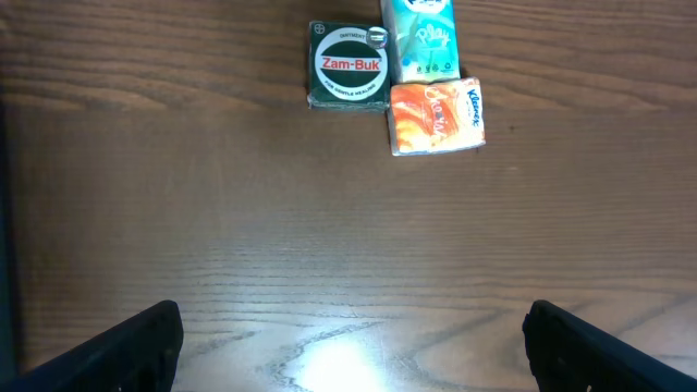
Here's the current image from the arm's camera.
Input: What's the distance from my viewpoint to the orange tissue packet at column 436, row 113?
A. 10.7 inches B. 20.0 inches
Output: A.
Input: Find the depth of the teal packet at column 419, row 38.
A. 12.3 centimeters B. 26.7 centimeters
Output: B.
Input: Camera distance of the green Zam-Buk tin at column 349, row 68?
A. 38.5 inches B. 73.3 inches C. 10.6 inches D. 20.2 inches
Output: C.
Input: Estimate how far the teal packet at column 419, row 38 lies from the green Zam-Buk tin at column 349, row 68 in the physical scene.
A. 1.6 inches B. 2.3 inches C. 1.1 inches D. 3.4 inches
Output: B.
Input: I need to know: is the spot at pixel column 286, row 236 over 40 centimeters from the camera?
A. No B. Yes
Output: A.
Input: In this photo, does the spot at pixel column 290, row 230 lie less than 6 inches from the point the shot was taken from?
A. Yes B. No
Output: B.
